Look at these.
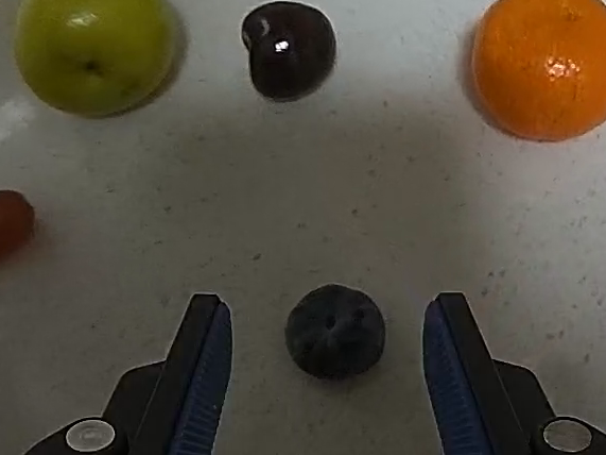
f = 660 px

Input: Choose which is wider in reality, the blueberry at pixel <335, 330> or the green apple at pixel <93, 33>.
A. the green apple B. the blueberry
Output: A
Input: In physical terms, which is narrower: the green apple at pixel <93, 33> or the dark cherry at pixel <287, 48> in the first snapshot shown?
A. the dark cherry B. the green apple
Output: A
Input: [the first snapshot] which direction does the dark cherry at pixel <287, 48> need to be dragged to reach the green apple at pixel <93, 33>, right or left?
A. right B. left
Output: B
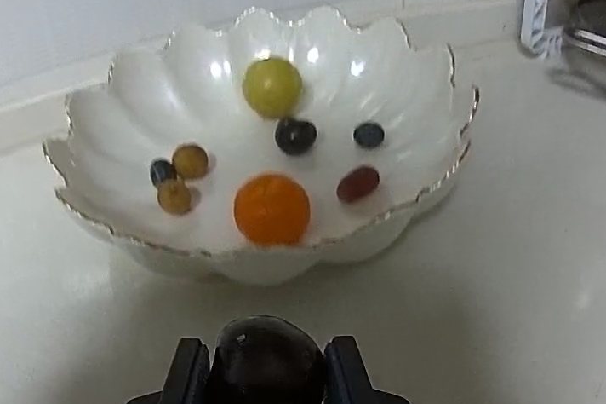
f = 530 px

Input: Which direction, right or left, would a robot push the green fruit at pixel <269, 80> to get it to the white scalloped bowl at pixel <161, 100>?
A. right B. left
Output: B
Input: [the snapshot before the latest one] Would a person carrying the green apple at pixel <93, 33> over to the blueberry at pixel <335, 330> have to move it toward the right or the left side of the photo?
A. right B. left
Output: A
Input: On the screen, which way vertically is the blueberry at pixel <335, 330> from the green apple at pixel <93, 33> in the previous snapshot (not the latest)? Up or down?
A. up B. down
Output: B
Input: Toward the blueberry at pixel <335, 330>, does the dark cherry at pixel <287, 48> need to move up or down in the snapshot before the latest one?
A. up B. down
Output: B
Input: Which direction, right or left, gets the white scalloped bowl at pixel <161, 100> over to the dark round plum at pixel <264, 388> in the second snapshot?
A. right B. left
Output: A
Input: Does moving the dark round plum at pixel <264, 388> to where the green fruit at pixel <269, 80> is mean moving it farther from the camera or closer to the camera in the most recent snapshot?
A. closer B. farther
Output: B
